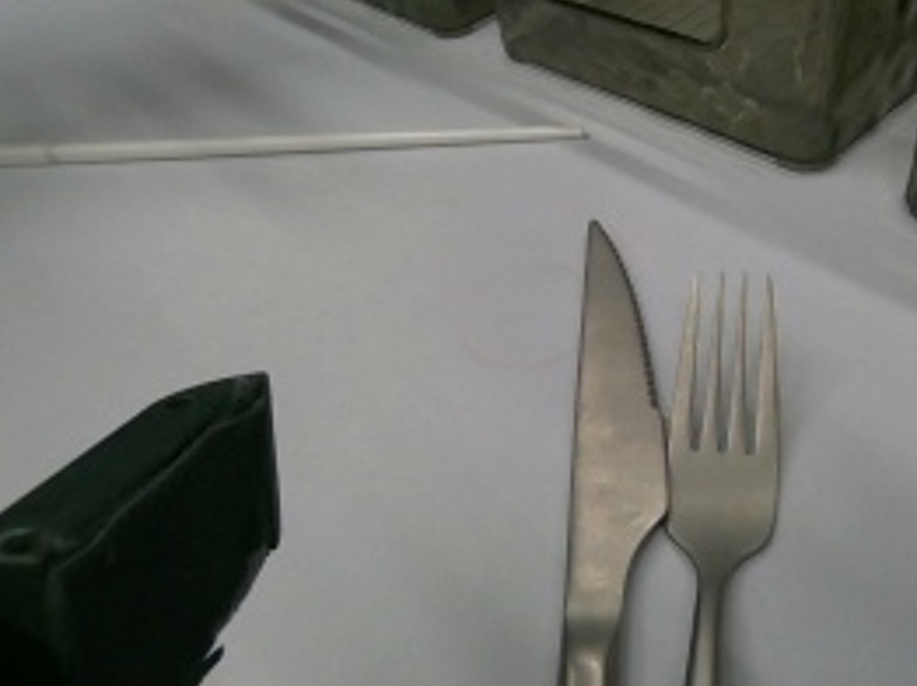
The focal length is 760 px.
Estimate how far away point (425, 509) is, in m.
0.168
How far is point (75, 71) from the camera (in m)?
0.361
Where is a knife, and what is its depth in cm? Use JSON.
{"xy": [621, 498], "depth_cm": 16.0}
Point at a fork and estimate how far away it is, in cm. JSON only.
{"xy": [722, 463], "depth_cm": 16.3}
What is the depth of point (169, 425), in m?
0.074
